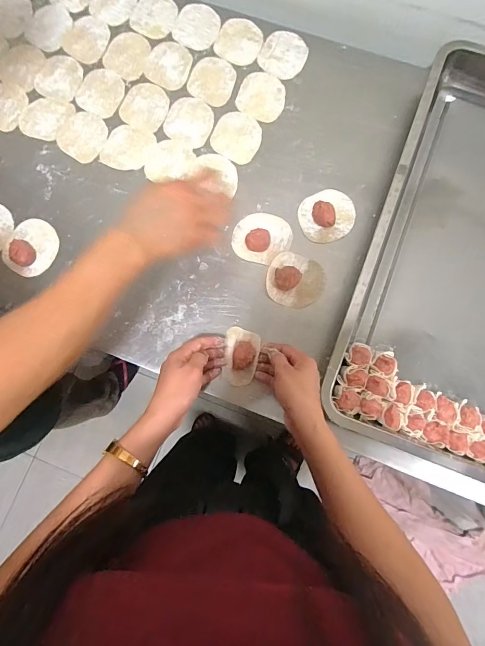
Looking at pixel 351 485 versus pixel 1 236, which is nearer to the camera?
pixel 351 485

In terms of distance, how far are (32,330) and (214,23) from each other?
0.591 m

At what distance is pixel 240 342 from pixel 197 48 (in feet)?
1.617

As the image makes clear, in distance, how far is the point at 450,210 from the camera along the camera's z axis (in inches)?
21.39

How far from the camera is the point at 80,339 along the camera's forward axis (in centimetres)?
35.0

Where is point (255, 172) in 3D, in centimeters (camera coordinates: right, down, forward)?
(1.9, -22.9, 55.4)

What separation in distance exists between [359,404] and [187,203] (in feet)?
1.047

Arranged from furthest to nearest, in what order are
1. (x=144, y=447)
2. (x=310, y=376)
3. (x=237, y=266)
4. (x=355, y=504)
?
1. (x=237, y=266)
2. (x=310, y=376)
3. (x=144, y=447)
4. (x=355, y=504)

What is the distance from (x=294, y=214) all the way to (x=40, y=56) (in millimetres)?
492

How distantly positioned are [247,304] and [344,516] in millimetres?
287

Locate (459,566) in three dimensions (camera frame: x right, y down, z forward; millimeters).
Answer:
(655, 735, 1099)

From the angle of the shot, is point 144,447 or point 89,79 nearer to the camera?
point 144,447

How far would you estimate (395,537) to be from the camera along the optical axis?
0.325 meters

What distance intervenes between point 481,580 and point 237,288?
1.239m

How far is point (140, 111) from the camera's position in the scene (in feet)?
1.879

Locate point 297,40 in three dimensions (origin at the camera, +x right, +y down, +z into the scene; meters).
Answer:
(0.090, -0.461, 0.593)

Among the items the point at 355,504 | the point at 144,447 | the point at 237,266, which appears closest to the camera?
the point at 355,504

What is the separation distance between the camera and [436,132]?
1.836 ft

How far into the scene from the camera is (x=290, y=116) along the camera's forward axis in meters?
0.567

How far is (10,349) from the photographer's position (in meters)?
0.299

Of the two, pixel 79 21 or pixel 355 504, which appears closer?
pixel 355 504

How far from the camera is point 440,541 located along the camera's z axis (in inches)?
43.91

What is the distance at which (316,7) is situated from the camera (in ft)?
2.370
